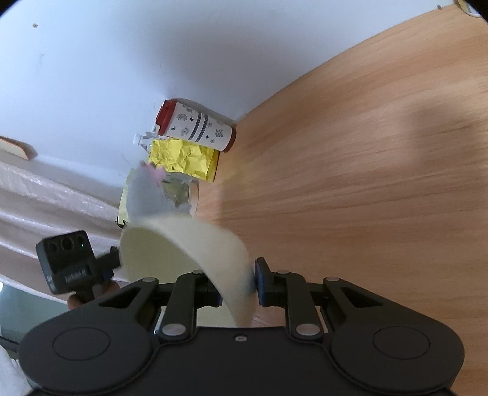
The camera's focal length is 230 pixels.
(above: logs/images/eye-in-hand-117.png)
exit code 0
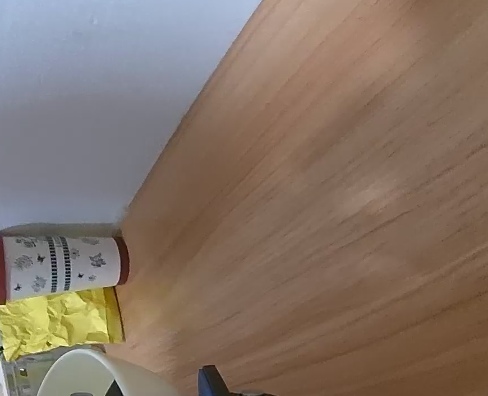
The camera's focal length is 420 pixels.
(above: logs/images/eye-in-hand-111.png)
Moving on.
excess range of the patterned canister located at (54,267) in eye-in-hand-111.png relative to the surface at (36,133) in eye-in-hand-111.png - 12.0 cm
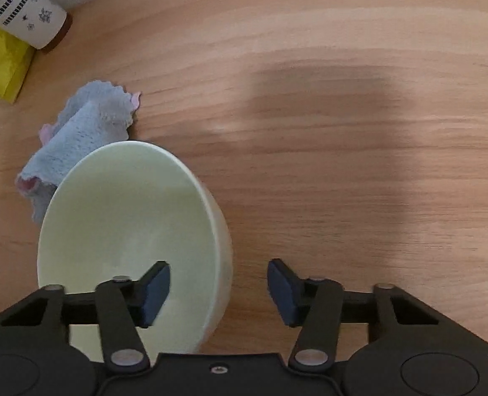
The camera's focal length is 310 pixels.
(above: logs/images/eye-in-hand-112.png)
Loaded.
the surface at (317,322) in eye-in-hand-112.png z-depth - 7.2 cm
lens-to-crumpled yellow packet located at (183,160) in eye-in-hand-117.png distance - 56.9 cm
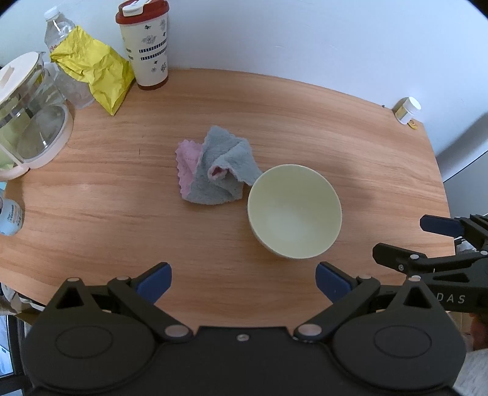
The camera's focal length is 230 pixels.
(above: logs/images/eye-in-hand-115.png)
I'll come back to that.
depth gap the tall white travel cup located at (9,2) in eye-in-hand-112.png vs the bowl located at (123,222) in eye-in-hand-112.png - 5.8 cm
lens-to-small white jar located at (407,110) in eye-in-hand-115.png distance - 40.3 cm
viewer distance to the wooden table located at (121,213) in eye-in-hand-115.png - 30.8 cm
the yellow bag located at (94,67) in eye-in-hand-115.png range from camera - 26.4 cm
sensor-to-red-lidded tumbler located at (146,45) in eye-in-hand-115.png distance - 27.1 cm
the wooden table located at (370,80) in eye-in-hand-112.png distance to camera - 18.4 cm
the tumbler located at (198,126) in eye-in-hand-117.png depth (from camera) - 47.7 cm
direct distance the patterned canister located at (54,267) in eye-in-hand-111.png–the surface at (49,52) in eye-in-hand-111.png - 28.6 cm
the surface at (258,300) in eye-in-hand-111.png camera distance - 30.7 cm
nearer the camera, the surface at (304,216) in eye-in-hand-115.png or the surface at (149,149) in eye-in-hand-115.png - the surface at (304,216) in eye-in-hand-115.png
